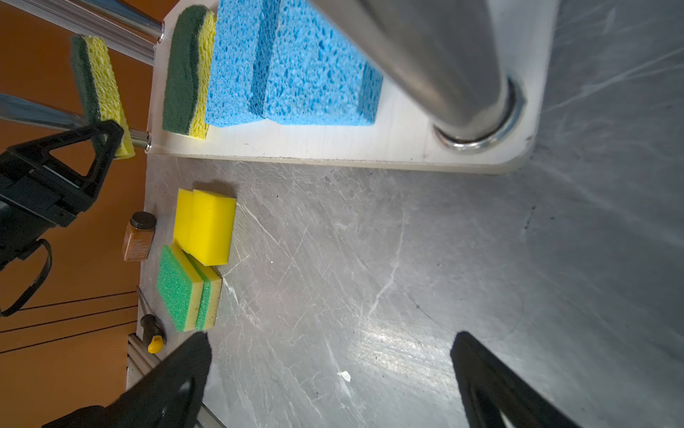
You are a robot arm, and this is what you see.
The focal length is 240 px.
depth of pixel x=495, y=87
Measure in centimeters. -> 7.0cm
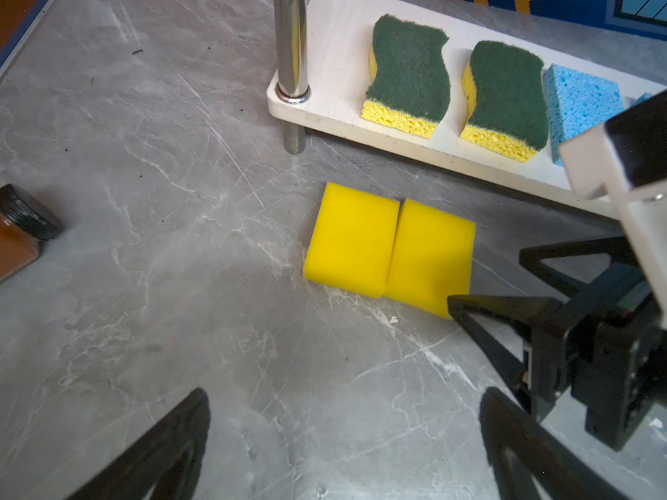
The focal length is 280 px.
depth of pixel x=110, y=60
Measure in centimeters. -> 32.4cm
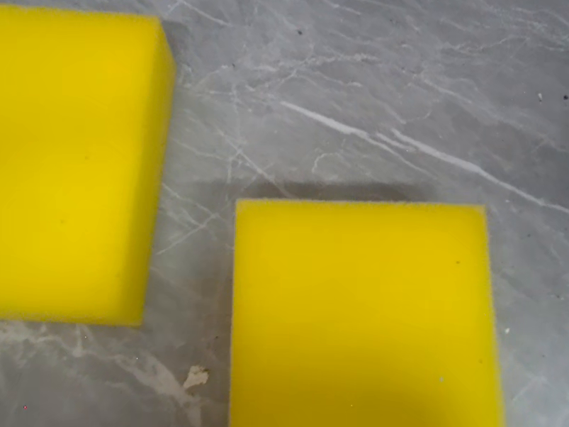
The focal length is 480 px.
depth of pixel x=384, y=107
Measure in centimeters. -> 17.3cm
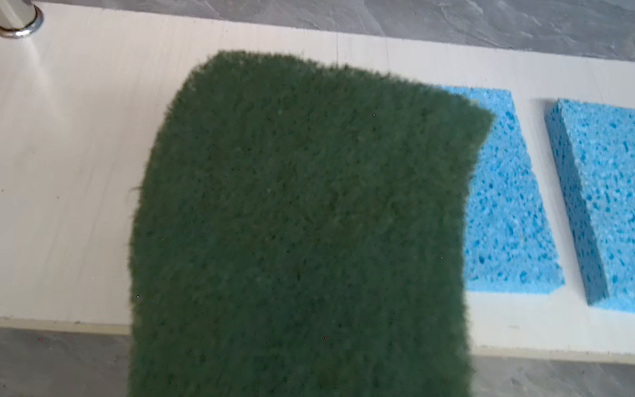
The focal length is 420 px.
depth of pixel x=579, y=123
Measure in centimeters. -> 26.2cm
